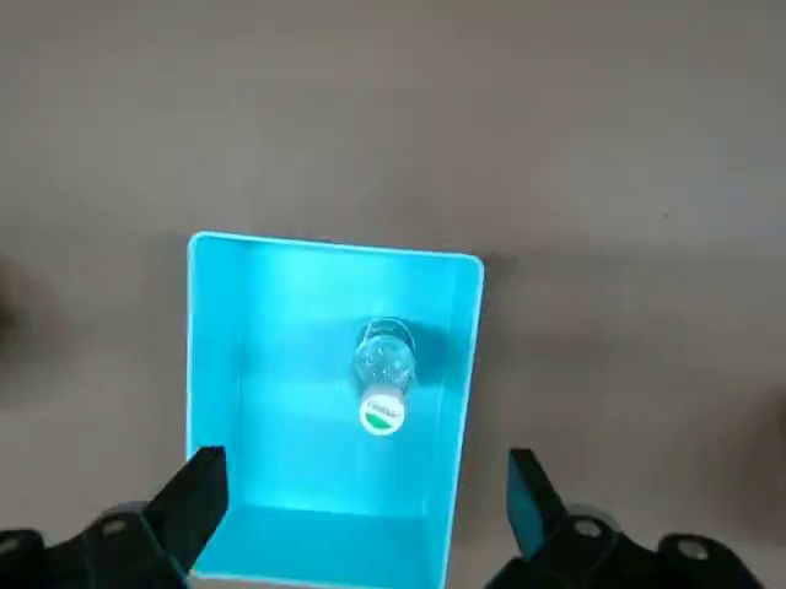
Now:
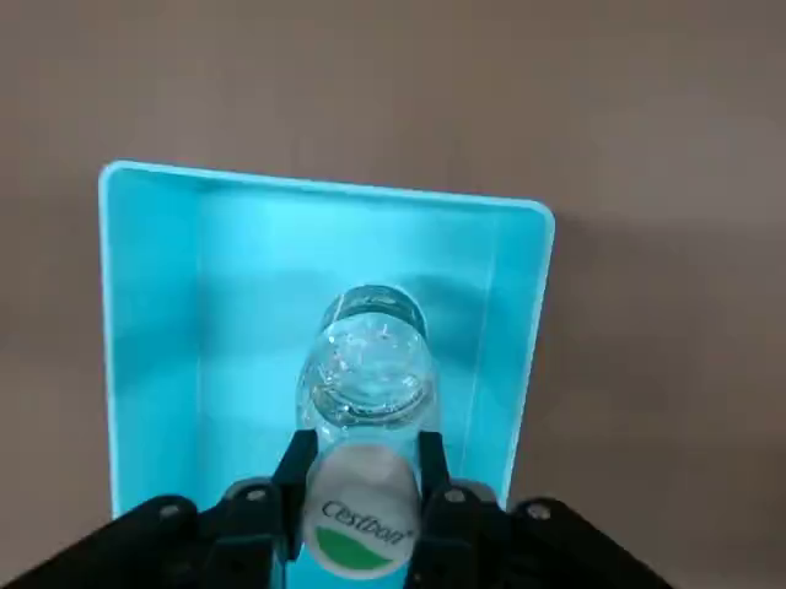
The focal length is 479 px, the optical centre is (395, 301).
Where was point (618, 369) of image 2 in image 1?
[547, 375]
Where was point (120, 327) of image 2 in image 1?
[197, 340]
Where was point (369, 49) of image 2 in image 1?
[364, 149]
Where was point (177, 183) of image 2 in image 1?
[232, 242]
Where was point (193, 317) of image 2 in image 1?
[236, 335]
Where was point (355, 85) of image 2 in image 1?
[355, 173]
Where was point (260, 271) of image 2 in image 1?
[285, 302]
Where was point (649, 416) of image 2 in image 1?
[572, 410]
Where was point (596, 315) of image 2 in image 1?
[529, 335]
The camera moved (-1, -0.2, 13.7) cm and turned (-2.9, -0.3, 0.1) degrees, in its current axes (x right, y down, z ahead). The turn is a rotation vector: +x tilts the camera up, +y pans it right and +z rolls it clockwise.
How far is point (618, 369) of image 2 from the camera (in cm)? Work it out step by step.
Same point in image 1: (547, 375)
Lens distortion: small
Corrected for the turn = (547, 375) rotated by (2.9, 0.3, -0.1) degrees = (549, 350)
Parallax in x = 549 - 618 = -69 px
Pixels from centre = 549 - 395 = 154 px
Depth = (focal length * move right - pixels from centre * move ahead) / parallax = (479 * (-1) - 154 * 13.7) / (-69) = (-479 - 2109.8) / (-69) = -2588.8 / (-69) = 37.5 cm
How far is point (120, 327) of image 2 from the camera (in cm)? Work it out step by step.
Same point in image 1: (197, 340)
Lens distortion: small
Corrected for the turn = (197, 340) rotated by (2.9, 0.3, -0.1) degrees = (201, 316)
Parallax in x = 201 - 120 = 81 px
Pixels from centre = 201 - 395 = -194 px
Depth = (focal length * move right - pixels from centre * move ahead) / parallax = (479 * (-1) - (-194) * 13.7) / 81 = (-479 - (-2657.8)) / 81 = 2178.8 / 81 = 26.9 cm
